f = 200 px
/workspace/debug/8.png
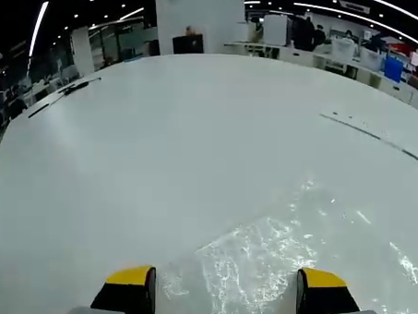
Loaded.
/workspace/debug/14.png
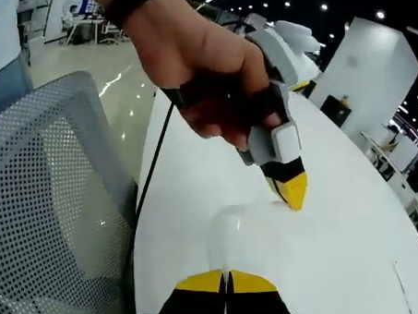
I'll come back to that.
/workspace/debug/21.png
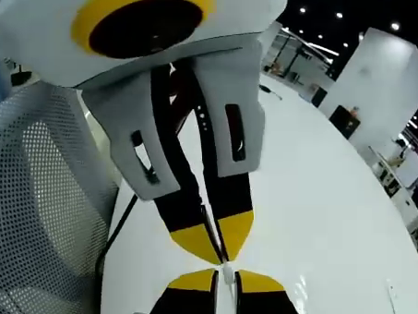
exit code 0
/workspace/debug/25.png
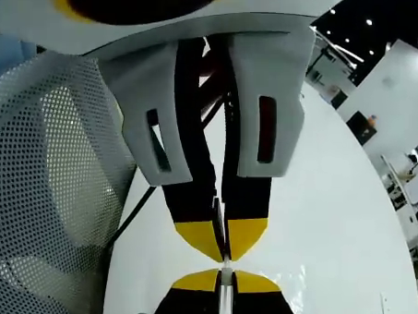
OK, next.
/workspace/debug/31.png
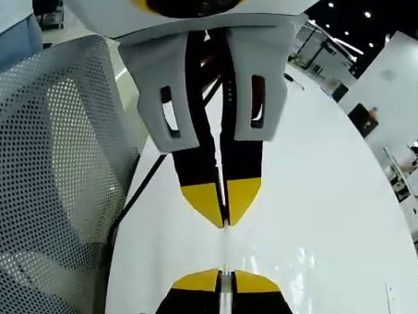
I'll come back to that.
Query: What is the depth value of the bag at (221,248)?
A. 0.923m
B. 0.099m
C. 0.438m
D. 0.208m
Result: D. 0.208m
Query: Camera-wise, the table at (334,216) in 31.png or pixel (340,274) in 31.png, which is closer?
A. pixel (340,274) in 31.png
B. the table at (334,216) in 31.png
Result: A. pixel (340,274) in 31.png
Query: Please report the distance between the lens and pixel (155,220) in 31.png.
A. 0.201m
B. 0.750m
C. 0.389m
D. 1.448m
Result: A. 0.201m
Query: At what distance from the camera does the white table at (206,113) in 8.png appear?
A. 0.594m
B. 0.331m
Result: B. 0.331m
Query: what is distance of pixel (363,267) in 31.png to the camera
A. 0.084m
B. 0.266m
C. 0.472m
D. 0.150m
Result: B. 0.266m
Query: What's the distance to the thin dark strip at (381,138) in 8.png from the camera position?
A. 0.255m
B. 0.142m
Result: A. 0.255m
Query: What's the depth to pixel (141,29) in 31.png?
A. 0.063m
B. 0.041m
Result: A. 0.063m
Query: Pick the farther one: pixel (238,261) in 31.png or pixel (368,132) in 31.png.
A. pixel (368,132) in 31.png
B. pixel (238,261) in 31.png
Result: A. pixel (368,132) in 31.png
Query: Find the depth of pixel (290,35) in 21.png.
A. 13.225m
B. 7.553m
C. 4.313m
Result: C. 4.313m
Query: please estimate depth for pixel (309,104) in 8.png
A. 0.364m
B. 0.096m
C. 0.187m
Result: A. 0.364m
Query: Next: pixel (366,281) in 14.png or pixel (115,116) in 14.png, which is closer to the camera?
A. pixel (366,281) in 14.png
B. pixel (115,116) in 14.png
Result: A. pixel (366,281) in 14.png
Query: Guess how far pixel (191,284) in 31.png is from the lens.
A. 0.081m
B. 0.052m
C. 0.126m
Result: A. 0.081m
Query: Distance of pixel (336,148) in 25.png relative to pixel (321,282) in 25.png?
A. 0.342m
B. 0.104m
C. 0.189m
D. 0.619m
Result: D. 0.619m
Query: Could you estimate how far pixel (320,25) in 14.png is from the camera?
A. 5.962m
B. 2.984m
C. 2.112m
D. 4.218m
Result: B. 2.984m
